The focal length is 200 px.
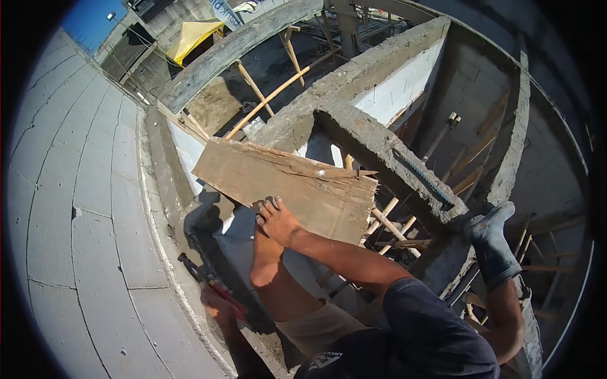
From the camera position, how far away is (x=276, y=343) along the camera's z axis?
23.26 inches

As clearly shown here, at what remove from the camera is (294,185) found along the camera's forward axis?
1.729 feet

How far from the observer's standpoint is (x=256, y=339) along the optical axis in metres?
0.548

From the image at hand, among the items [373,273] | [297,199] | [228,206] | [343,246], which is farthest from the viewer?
[228,206]

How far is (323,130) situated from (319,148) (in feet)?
0.480

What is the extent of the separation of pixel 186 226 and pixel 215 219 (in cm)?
14.3

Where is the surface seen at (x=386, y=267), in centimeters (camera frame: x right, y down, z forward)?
(13.2, 11.9, 28.5)

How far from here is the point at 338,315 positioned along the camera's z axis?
0.432 metres

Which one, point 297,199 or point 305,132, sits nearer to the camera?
point 297,199

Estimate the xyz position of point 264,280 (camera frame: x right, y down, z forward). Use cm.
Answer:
(-10.0, 20.8, 43.5)

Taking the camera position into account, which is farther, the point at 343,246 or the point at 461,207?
the point at 461,207

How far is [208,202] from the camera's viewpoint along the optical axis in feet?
2.435

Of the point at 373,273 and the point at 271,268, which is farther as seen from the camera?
the point at 271,268

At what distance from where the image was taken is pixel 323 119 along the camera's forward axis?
2.651ft

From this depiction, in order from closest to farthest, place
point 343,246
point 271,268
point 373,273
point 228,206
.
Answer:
point 373,273, point 343,246, point 271,268, point 228,206

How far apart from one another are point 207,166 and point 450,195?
0.941 m

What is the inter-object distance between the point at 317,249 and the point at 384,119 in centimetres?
129.5

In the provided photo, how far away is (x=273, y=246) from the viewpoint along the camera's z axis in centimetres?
53.7

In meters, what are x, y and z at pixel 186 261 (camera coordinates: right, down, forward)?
(-0.292, 0.163, 0.393)

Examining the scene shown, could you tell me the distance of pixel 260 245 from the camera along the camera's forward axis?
0.528m

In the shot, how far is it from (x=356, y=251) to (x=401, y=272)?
91mm

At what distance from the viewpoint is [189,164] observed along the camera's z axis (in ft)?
3.978

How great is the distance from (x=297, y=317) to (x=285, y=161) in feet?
1.393
